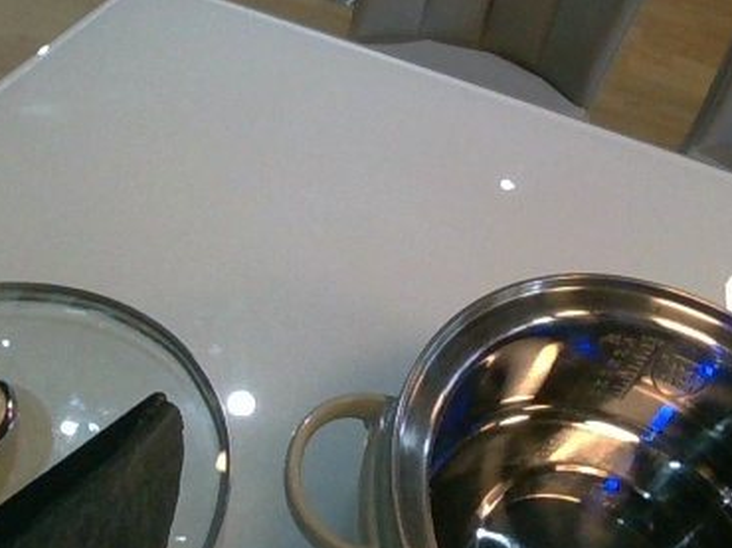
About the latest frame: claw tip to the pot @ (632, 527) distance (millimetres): 332
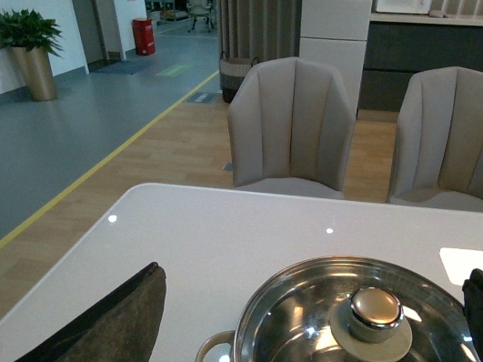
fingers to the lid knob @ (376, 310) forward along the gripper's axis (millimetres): 133
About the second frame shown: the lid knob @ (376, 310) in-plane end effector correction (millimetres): 70 to the right and 155 down
